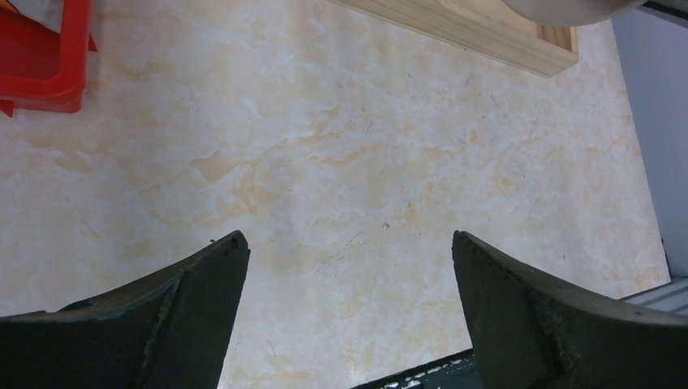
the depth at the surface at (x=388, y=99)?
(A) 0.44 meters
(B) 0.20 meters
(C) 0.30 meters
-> A
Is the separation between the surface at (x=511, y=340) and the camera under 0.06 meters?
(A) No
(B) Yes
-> A
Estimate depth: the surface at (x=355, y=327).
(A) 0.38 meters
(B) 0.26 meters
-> A
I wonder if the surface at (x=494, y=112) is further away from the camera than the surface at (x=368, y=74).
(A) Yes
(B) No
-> A
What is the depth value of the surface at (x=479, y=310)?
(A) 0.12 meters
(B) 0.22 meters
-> A
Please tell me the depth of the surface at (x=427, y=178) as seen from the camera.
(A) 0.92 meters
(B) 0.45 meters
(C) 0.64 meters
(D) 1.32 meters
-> B
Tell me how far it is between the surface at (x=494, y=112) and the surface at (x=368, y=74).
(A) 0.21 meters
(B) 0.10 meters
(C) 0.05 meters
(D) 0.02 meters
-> A
